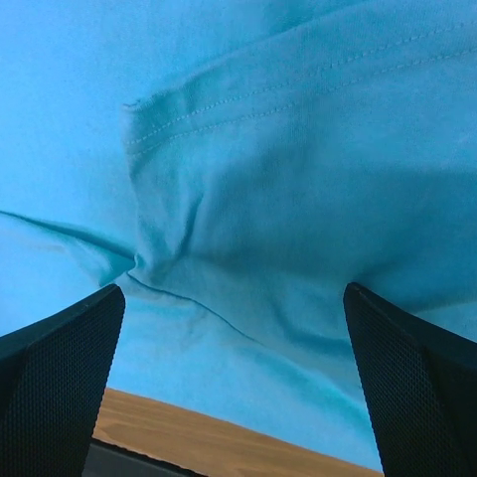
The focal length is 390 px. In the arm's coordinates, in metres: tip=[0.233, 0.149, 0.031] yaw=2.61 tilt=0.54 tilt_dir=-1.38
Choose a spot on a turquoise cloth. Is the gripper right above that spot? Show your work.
Turquoise cloth: at (318, 146)
Where the gripper would land: (247, 270)
Offset right in the picture: about 0.027 m
Offset up in the picture: about 0.054 m
Picture right, in the arm's axes = (cos(yaw), sin(yaw)) = (cos(2.61), sin(2.61)) = (-0.862, 0.507)
Picture up, in the arm's axes = (-sin(yaw), cos(yaw)) = (-0.507, -0.862)
Move = offset right * picture right + offset up * picture up = 0.027 * (-0.862, 0.507) + 0.054 * (-0.507, -0.862) = (-0.051, -0.033) m
New position = tip + move = (0.233, 0.149) + (-0.051, -0.033) = (0.182, 0.116) m
Distance to move = sqrt((-0.051)^2 + (-0.033)^2) = 0.061 m
Lined up (within 0.02 m)? 0.061 >= 0.02, so no
